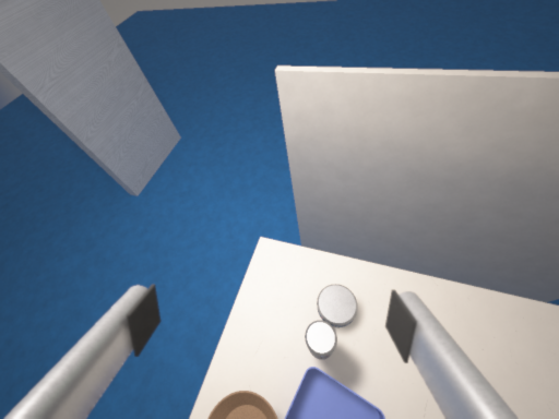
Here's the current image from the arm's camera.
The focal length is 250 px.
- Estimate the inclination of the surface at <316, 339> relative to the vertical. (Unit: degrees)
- 90 degrees
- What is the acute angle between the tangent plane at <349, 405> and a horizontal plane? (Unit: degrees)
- 0 degrees
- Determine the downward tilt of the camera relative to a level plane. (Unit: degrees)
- 56 degrees
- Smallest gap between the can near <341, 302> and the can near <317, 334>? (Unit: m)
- 0.016 metres
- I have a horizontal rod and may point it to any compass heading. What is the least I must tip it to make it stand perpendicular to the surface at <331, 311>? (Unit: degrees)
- 90 degrees
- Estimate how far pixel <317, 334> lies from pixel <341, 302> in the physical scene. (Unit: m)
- 0.134 metres
